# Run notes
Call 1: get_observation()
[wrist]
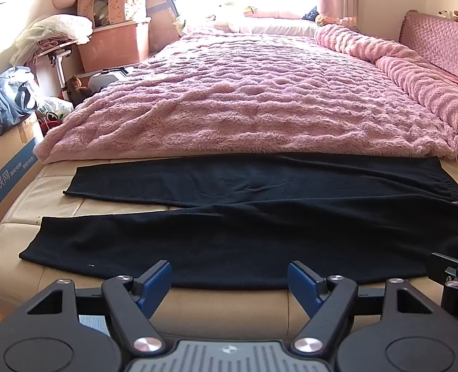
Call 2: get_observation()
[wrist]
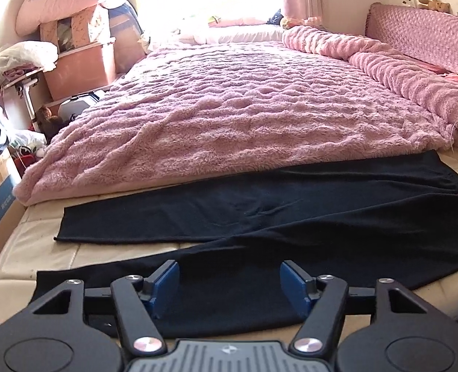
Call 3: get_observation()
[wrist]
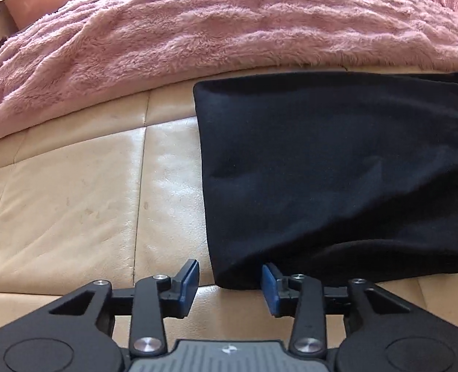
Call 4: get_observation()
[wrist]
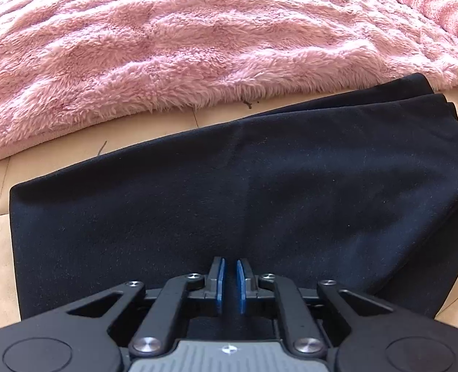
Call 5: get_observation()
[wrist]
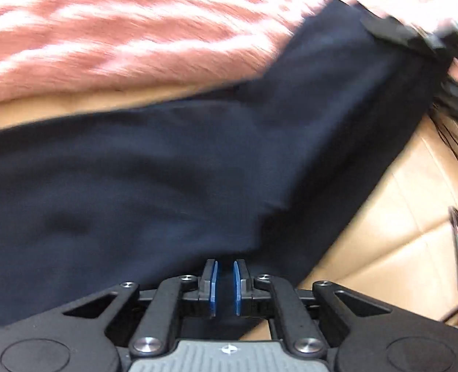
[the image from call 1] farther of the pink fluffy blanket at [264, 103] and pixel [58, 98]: Pixel [58, 98].
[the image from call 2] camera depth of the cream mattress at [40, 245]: 433 millimeters.
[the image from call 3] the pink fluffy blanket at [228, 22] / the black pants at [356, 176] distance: 267 millimeters.
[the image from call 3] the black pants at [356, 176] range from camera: 193 millimeters.
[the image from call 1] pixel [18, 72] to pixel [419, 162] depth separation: 477 millimeters.
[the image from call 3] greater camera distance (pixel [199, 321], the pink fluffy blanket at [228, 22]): The pink fluffy blanket at [228, 22].
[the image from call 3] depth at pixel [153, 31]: 324 millimeters.
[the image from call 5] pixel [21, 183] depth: 153 millimeters.
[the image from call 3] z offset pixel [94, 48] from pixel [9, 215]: 97 millimeters.
